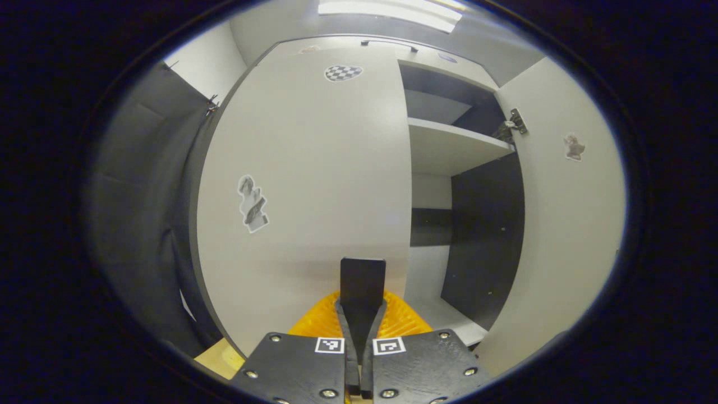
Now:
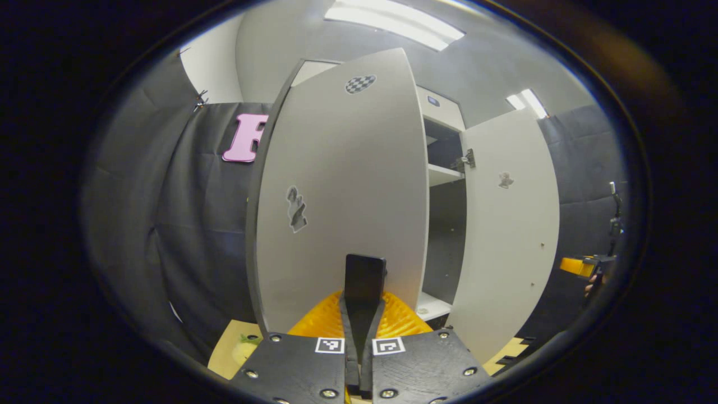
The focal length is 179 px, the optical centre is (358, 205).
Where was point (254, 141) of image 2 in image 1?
hidden
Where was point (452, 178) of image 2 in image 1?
[500, 152]
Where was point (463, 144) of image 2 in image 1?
[502, 105]
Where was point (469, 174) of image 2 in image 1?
[522, 144]
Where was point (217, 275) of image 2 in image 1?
hidden
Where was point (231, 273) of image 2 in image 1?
hidden
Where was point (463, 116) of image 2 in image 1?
[490, 73]
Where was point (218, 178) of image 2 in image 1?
hidden
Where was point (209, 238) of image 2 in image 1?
hidden
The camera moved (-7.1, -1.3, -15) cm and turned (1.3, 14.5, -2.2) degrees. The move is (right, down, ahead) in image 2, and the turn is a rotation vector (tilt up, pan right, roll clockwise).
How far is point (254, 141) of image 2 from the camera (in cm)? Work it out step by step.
Match in image 1: hidden, so can't triangulate
Depth by eye ~ 73.5 cm
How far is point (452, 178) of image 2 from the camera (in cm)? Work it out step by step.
Match in image 1: (500, 152)
Lens distortion: too large to triangulate
Depth by eye ~ 47.8 cm
